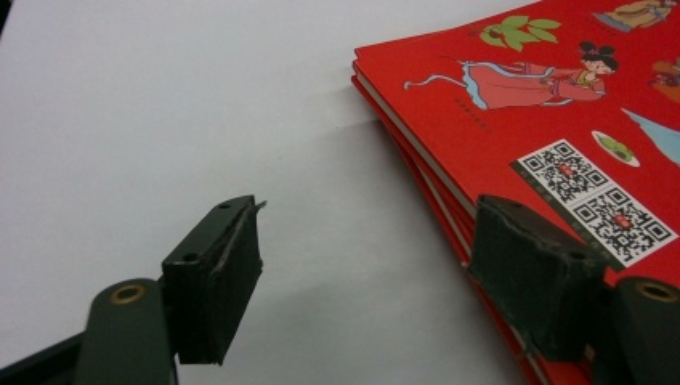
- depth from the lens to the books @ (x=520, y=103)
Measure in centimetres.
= 12.7
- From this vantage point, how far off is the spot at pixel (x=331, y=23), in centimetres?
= 22.1
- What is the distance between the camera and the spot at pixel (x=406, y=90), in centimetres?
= 13.8
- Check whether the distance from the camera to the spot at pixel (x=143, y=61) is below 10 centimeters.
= No.
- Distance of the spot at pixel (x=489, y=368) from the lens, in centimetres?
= 11.6
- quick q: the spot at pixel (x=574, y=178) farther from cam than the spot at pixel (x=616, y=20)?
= No.
